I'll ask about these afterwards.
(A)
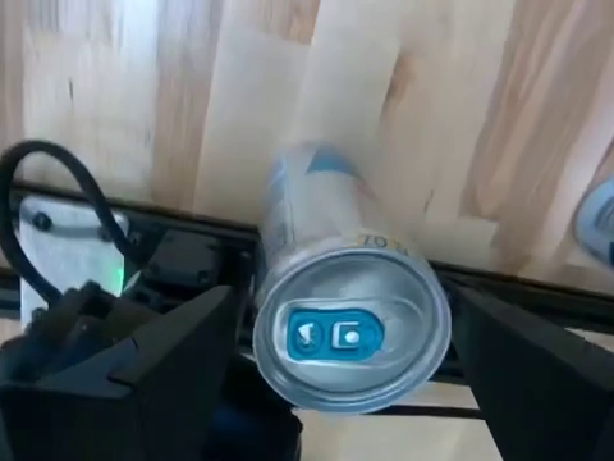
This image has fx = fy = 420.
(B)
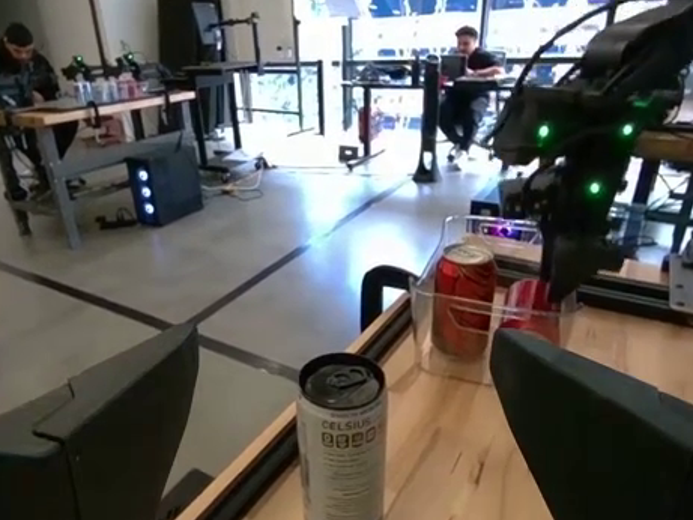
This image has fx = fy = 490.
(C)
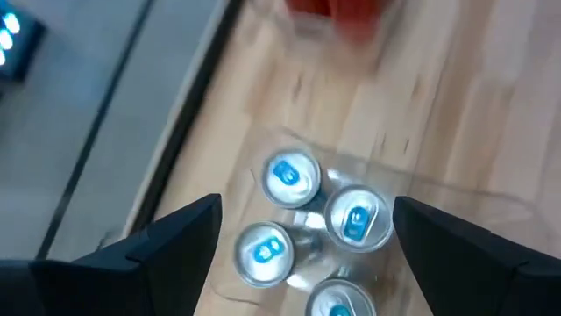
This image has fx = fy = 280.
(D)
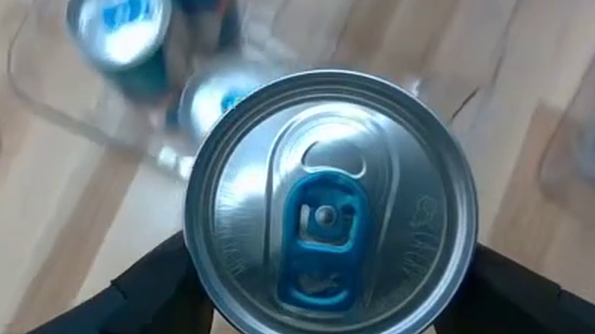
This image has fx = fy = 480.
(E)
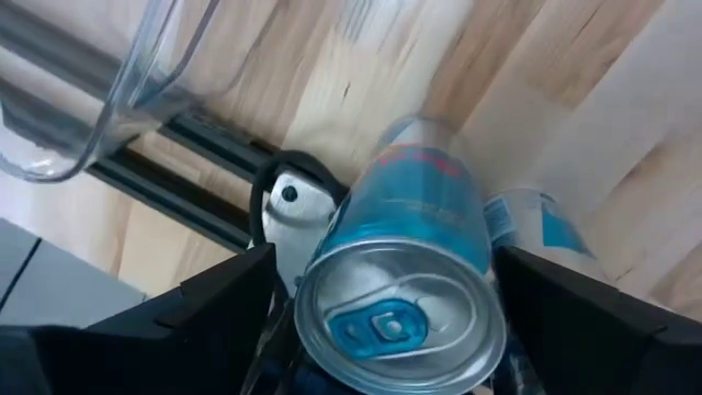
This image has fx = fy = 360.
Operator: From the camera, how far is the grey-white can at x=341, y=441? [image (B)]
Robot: Roughly 28.7 cm.
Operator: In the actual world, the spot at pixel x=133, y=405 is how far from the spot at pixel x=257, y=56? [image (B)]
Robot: Roughly 468.8 cm.
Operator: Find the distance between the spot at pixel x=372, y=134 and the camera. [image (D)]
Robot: Roughly 8.6 cm.
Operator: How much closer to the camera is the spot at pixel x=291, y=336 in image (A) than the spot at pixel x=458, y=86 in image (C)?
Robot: 23.1 cm.
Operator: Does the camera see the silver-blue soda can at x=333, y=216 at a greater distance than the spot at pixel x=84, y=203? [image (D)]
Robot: Nope.
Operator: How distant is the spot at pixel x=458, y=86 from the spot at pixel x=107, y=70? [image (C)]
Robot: Roughly 201.2 cm.
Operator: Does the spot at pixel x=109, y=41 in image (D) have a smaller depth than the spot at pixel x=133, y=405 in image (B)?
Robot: Nope.
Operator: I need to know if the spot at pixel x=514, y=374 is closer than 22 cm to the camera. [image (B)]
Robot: Yep.
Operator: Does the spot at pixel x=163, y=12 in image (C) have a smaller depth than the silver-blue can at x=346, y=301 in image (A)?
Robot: Nope.
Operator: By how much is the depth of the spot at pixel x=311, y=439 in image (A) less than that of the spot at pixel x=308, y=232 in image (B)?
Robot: 291.8 cm.
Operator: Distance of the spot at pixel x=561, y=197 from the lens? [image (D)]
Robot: Roughly 37.7 cm.
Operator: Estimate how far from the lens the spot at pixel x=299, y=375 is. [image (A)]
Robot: Roughly 11.5 cm.
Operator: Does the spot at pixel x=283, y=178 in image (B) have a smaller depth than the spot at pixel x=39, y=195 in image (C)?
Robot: Nope.
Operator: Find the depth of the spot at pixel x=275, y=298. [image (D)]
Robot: Roughly 8.4 cm.
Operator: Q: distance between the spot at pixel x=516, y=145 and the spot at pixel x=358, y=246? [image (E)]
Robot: Roughly 14.6 cm.
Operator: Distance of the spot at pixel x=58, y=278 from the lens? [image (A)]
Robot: Roughly 21.2 cm.
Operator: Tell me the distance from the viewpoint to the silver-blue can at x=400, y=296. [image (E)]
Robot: Roughly 8.5 cm.
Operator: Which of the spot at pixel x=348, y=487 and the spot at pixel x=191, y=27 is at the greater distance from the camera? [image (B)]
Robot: The spot at pixel x=191, y=27.
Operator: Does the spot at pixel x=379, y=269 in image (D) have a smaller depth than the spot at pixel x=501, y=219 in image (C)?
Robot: Yep.
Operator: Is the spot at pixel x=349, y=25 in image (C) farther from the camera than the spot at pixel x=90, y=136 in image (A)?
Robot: Yep.
